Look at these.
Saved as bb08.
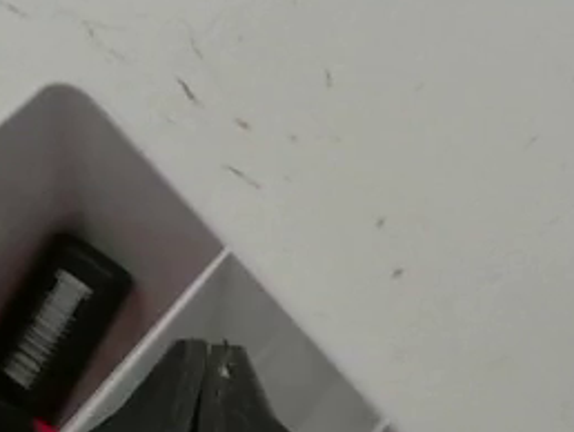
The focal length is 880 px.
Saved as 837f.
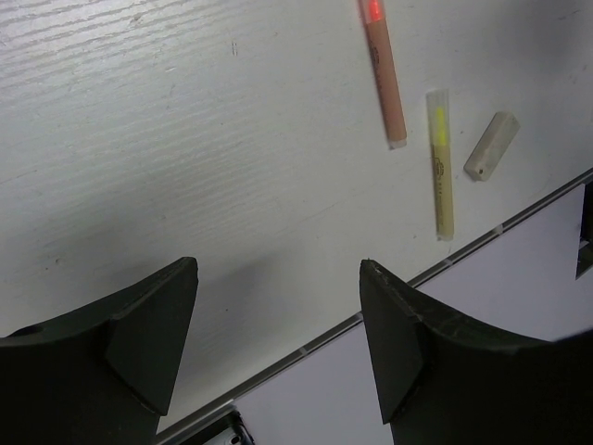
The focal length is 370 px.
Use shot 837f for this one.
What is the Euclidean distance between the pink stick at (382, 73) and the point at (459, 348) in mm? 207mm
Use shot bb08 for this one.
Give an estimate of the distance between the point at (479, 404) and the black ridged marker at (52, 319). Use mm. 162mm
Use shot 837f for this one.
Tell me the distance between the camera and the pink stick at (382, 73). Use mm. 229mm
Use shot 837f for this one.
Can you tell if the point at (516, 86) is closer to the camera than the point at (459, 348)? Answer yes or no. No
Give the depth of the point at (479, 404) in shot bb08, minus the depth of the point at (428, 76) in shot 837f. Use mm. 57mm
